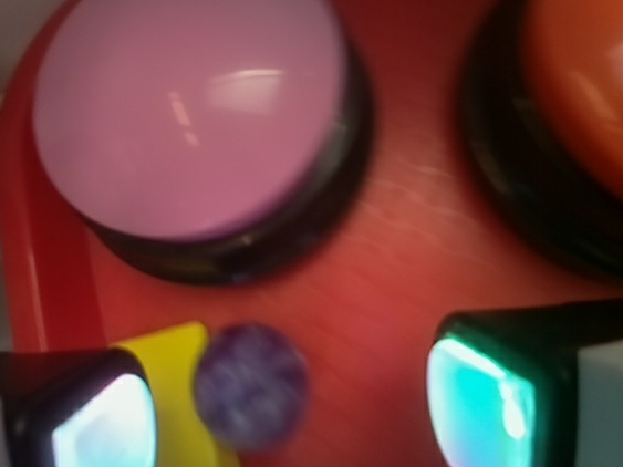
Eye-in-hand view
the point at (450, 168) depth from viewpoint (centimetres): 10.3
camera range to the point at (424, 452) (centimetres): 9.1
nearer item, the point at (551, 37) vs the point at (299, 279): point at (551, 37)
